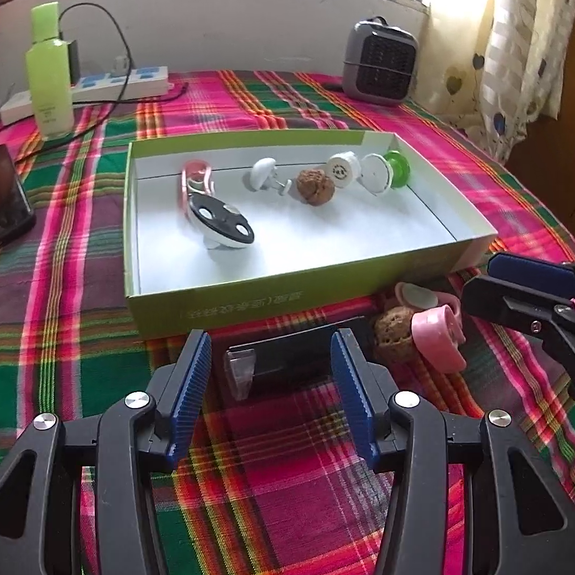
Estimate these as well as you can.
Moving from the black phone @ column 3, row 212 to the walnut @ column 315, row 186, does the horizontal pixel coordinate increase? Yes.
Suppose the picture is mirrored top-to-bottom. Is the walnut @ column 315, row 186 then to the left or right of the black phone @ column 3, row 212? Right.
